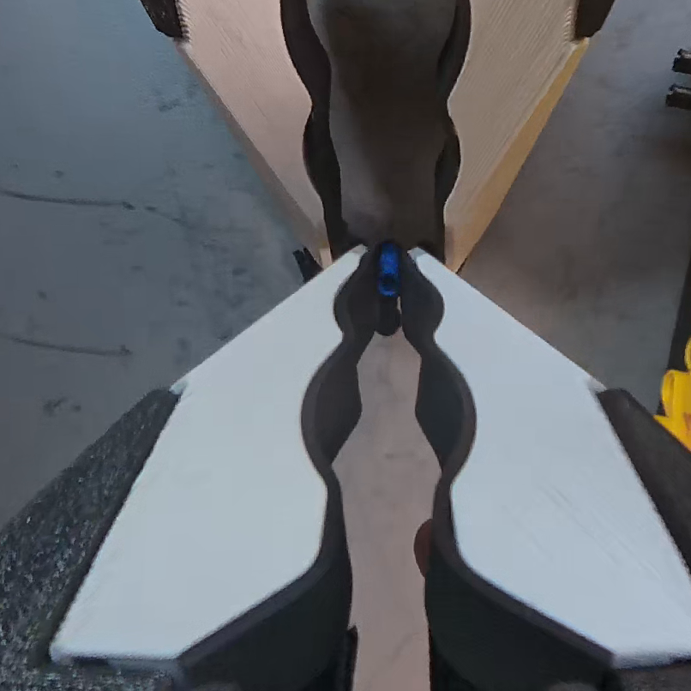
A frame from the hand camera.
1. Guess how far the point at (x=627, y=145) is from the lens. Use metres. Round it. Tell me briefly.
The camera is 0.16 m from the point at (x=627, y=145).
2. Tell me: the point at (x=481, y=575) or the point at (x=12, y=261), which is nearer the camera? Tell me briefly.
The point at (x=481, y=575).
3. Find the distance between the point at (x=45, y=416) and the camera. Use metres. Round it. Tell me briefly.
Roughly 0.18 m from the viewpoint.
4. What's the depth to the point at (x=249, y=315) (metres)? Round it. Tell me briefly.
I'd estimate 0.18 m.
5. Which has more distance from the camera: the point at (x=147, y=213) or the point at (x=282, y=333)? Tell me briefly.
It would be the point at (x=147, y=213).
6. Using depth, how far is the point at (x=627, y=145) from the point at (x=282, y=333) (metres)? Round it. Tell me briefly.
I'd say 0.11 m.
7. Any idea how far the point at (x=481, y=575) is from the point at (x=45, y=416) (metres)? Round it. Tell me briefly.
Best guess: 0.15 m.
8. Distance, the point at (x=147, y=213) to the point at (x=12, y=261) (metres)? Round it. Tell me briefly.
Close to 0.04 m.
